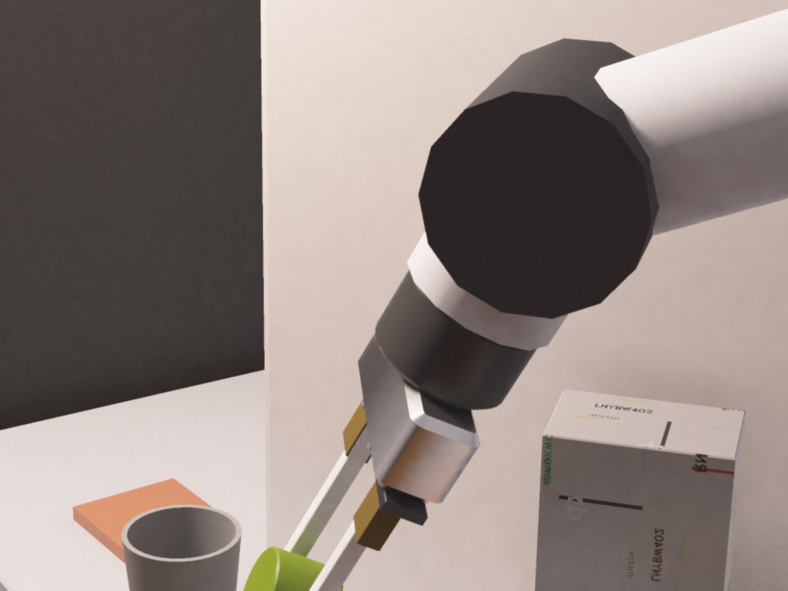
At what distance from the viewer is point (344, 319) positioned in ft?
3.441

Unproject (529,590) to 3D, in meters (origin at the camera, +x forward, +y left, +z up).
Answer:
(1.064, -0.081, -0.176)

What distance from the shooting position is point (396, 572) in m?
1.094

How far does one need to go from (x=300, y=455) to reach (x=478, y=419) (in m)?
0.121

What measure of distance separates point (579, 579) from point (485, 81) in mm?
273

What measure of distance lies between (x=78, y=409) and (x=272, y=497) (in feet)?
1.110

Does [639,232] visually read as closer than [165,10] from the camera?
Yes

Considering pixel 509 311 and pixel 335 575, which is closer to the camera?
pixel 509 311

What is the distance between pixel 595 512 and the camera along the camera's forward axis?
0.929 metres

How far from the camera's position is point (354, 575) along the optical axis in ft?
3.628

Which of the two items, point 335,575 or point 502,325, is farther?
point 335,575

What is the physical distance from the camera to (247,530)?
1192 mm

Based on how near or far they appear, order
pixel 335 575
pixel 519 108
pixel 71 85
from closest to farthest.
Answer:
pixel 519 108
pixel 335 575
pixel 71 85

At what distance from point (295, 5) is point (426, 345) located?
0.286m

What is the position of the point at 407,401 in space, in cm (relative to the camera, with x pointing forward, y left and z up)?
(79.3, -0.6, -4.7)

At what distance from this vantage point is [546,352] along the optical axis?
1.009 m

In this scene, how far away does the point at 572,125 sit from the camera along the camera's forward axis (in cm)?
71.6

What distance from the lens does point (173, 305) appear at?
1.417 m

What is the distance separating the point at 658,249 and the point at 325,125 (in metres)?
0.201

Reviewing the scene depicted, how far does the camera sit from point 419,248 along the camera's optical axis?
2.606ft

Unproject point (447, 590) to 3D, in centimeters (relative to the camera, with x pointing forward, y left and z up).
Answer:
(108.5, -3.3, -18.0)

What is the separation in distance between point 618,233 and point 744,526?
1.090 ft

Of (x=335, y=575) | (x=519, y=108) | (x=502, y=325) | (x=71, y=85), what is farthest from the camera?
(x=71, y=85)
